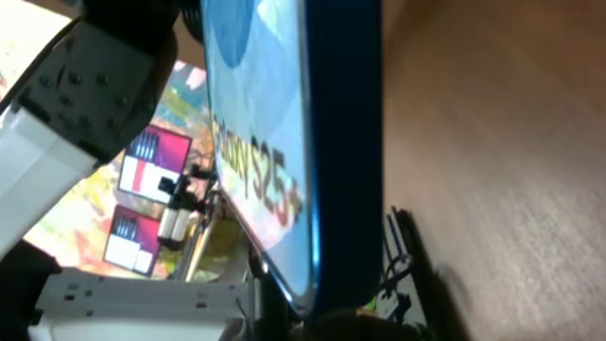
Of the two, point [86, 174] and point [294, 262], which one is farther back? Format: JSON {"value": "point [86, 174]"}
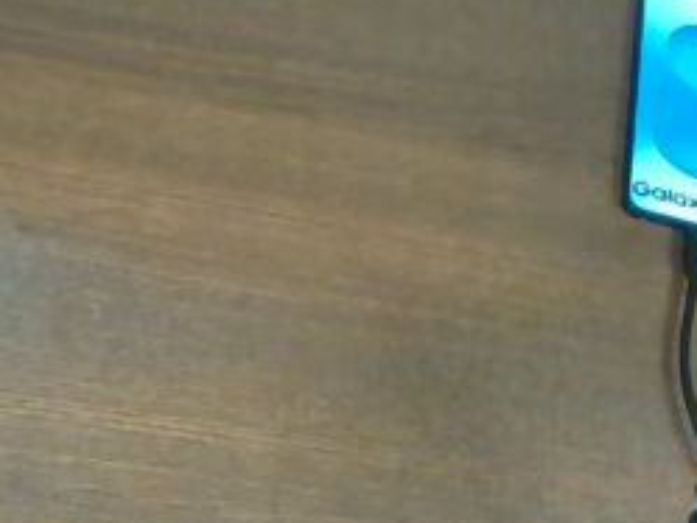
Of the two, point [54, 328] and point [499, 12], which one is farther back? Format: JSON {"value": "point [499, 12]"}
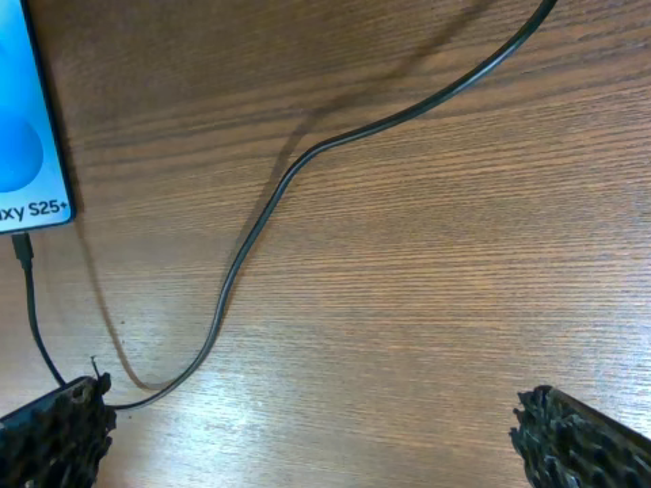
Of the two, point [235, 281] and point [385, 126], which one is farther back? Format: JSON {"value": "point [235, 281]"}
